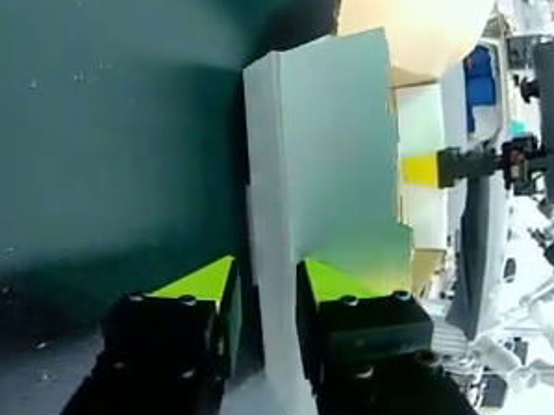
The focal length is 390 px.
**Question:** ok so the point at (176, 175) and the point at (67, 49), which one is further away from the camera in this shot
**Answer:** the point at (176, 175)

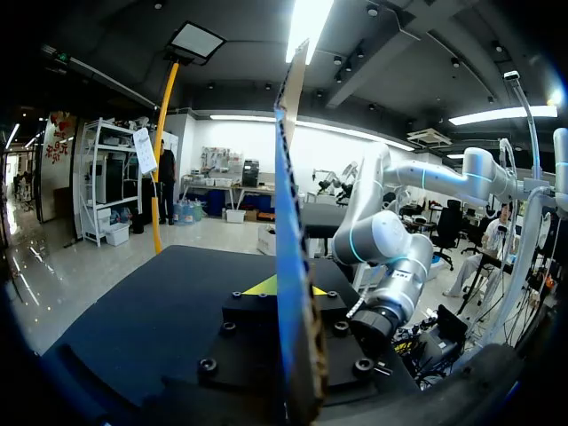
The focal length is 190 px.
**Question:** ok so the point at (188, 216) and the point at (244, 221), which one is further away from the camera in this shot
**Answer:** the point at (244, 221)

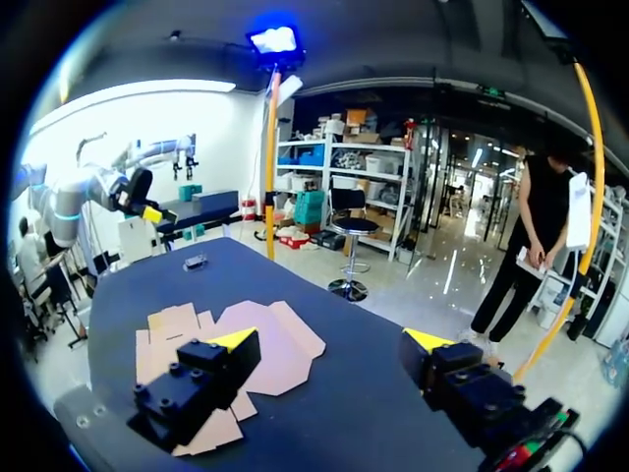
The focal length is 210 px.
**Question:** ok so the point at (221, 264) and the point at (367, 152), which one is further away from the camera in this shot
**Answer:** the point at (367, 152)

